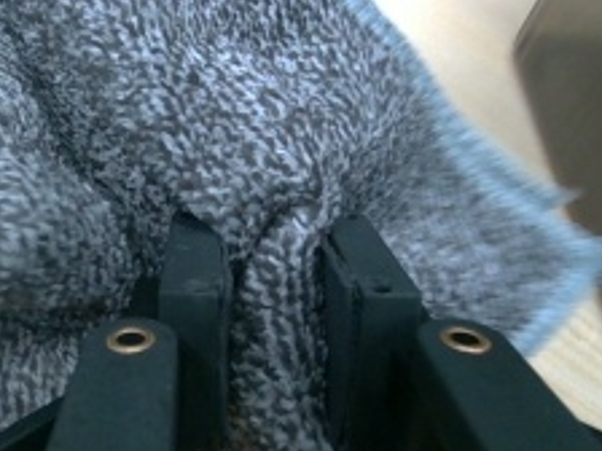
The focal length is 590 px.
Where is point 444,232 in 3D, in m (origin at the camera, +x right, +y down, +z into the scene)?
(0.028, 0.001, 0.120)

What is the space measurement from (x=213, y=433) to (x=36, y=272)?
3.8 cm

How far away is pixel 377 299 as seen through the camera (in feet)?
0.252

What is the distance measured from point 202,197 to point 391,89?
0.042 meters

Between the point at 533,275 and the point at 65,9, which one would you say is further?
the point at 533,275

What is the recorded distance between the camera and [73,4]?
0.088 m

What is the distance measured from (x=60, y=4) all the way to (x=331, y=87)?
46mm

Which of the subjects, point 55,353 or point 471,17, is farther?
point 471,17

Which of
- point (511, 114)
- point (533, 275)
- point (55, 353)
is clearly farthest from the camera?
point (511, 114)

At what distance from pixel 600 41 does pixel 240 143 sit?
0.759ft

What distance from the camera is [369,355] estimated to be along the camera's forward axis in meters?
0.079

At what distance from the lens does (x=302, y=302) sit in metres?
0.088

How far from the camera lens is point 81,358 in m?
0.063

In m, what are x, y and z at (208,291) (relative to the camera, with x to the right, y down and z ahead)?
(-0.012, 0.008, 0.074)

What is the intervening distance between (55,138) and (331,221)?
4.9 centimetres

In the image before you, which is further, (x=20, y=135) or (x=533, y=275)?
(x=533, y=275)

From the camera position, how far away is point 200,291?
74 mm

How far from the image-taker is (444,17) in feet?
1.087

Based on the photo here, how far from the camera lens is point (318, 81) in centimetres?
9.9

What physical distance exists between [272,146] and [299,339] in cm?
3.0

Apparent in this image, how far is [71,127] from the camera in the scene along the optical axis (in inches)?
3.71

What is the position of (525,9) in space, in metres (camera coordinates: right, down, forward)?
(0.126, -0.123, 0.350)

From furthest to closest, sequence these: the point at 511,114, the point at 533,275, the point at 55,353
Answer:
the point at 511,114
the point at 533,275
the point at 55,353
